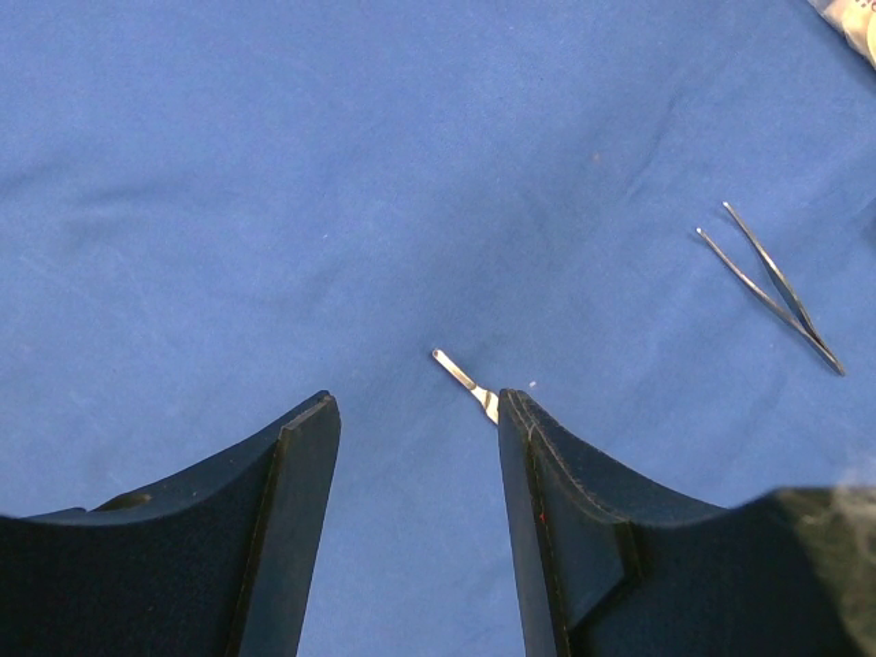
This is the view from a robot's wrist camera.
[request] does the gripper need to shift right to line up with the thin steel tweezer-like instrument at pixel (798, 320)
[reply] yes
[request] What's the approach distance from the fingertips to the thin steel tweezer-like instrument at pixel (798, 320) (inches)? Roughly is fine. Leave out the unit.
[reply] 3
